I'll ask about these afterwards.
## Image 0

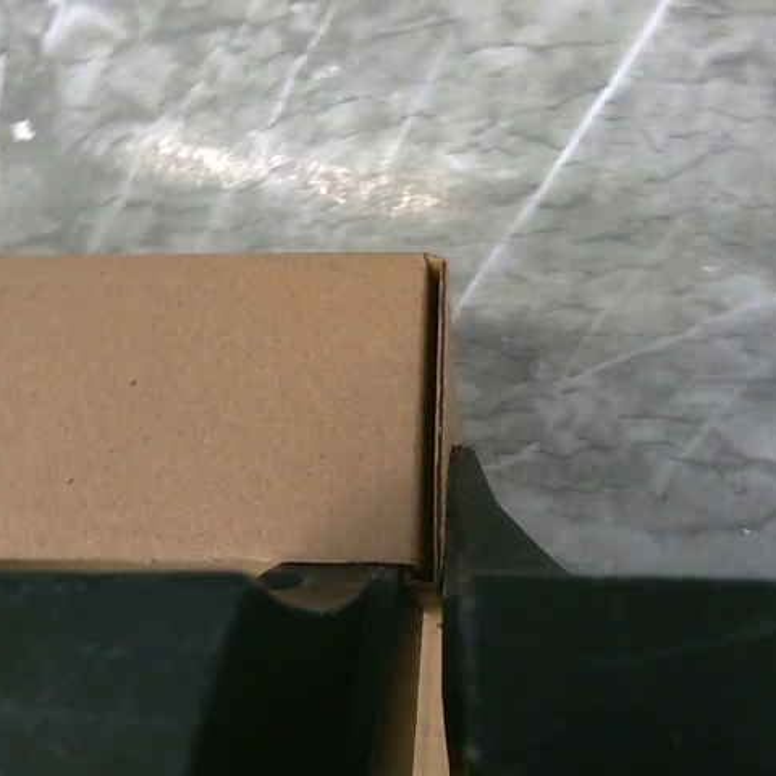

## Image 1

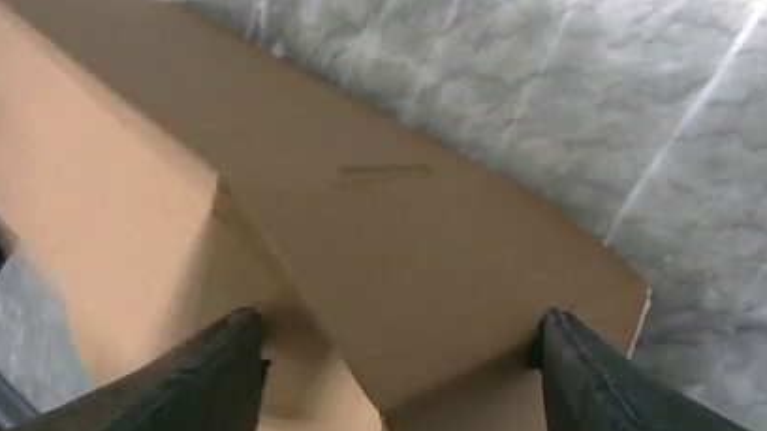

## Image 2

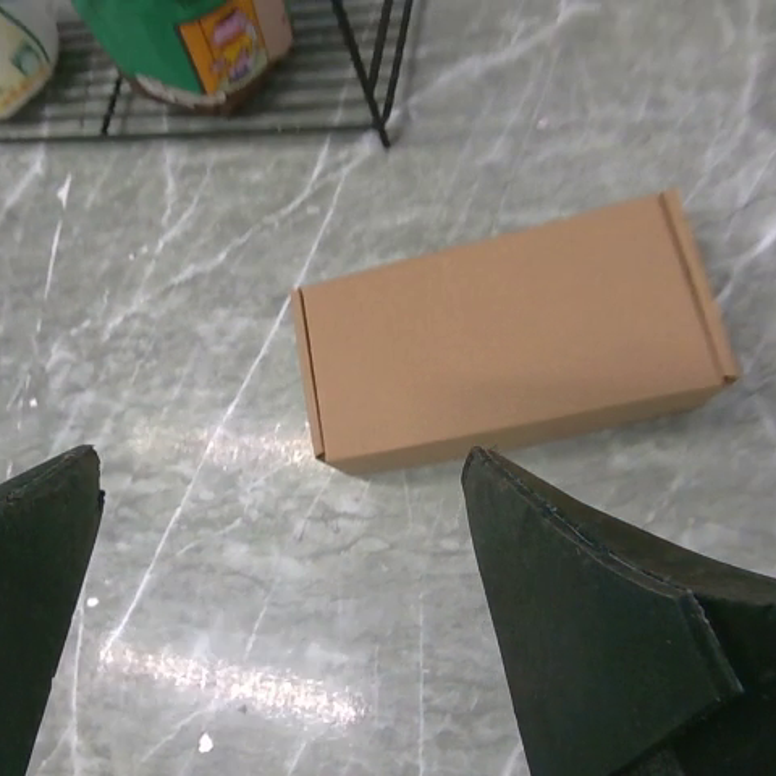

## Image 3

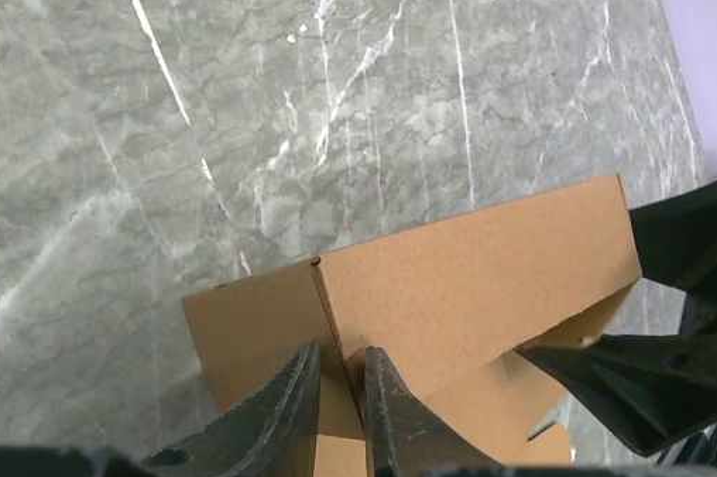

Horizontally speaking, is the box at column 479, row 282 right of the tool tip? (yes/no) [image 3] yes
